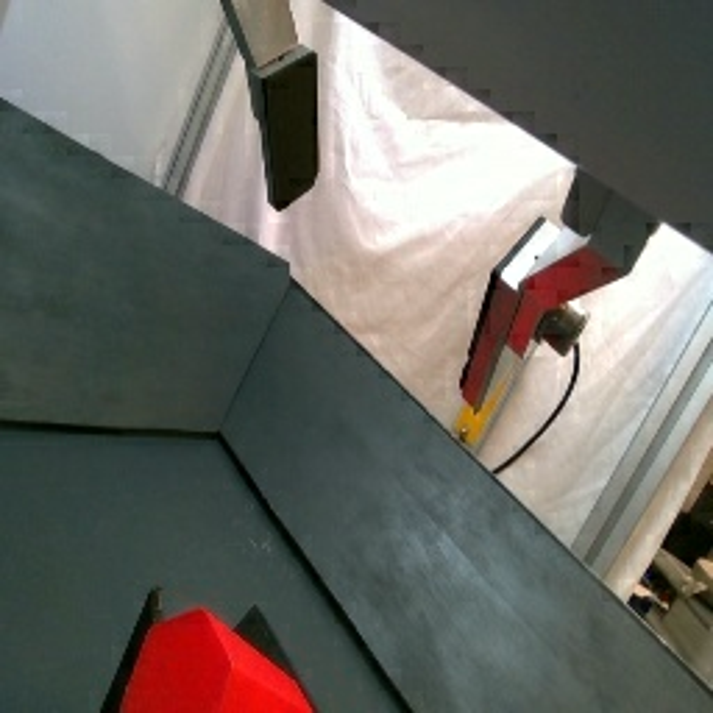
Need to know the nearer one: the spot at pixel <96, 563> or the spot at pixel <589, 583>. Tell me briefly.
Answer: The spot at pixel <96, 563>, it seems.
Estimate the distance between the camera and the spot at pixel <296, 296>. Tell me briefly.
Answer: Close to 64.6 centimeters.
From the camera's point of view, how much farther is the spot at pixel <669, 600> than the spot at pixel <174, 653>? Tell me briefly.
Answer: It's 90.1 centimeters deeper.
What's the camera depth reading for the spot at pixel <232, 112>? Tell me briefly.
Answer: Estimated at 93.1 centimeters.
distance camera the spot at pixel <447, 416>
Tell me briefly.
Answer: 61.9 centimeters or so.
